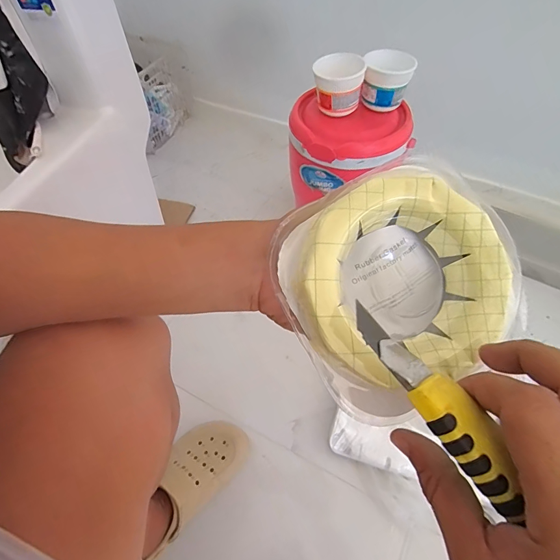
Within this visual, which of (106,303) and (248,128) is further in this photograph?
(248,128)

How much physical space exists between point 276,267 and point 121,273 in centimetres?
11.0

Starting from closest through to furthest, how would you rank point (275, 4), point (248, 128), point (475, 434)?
point (475, 434) < point (275, 4) < point (248, 128)

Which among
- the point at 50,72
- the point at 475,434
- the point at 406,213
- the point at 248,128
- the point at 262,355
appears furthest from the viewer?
the point at 248,128

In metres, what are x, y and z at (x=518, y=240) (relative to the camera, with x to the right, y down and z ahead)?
(0.572, -0.096, 0.872)

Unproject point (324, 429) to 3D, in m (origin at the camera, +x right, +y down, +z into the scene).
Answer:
(0.083, 0.280, 0.683)

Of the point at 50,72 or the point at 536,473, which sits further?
the point at 50,72

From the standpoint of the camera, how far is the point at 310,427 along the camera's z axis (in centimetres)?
68.8

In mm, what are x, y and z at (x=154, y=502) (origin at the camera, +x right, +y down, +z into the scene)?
(-186, 330, 540)

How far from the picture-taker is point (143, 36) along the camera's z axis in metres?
1.11

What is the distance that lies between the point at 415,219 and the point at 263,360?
63.1 cm

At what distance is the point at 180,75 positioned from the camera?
119.7 cm

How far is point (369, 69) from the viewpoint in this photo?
61.9cm

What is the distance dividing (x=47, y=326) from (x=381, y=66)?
2.172ft

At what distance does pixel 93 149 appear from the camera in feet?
1.97

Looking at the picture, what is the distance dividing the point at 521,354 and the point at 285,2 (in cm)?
120.4

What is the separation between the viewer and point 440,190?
20.9 cm

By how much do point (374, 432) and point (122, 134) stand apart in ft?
2.26

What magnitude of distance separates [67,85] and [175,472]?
0.67 metres

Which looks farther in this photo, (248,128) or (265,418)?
(248,128)

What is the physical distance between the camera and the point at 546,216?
1.01 meters

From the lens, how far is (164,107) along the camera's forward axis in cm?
118.9

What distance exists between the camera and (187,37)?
1139 mm
